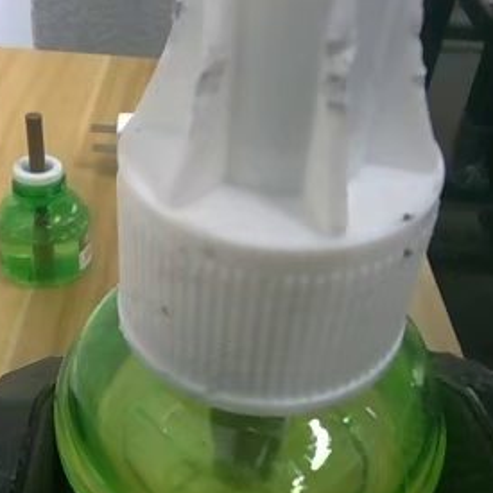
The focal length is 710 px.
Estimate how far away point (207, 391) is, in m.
0.063
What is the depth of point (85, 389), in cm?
7.2
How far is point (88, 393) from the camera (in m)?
0.072
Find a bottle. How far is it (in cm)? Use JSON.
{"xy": [40, 217], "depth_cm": 31.5}
